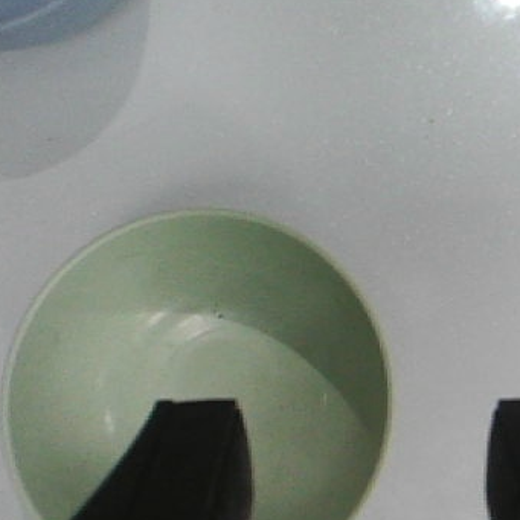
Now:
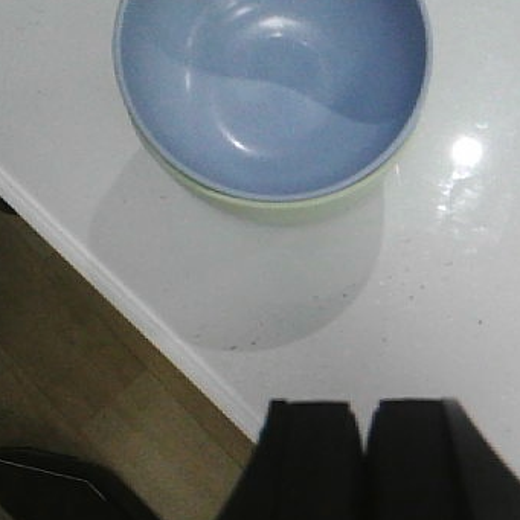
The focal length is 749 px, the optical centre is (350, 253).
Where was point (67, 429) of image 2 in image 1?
hidden
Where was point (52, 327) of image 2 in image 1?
hidden
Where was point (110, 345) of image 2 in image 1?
hidden
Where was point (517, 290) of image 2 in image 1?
out of view
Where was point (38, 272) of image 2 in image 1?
hidden
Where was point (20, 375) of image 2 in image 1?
hidden
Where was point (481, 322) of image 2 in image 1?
out of view
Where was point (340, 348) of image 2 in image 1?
out of view
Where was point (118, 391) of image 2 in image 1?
hidden
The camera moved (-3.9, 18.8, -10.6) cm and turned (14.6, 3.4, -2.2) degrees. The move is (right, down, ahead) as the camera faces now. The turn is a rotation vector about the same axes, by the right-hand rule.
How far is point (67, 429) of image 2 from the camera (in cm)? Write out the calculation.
Same point in image 1: hidden, so can't triangulate
Depth ≈ 104.6 cm
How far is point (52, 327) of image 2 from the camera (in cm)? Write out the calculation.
Same point in image 1: hidden, so can't triangulate
Depth ≈ 110.3 cm
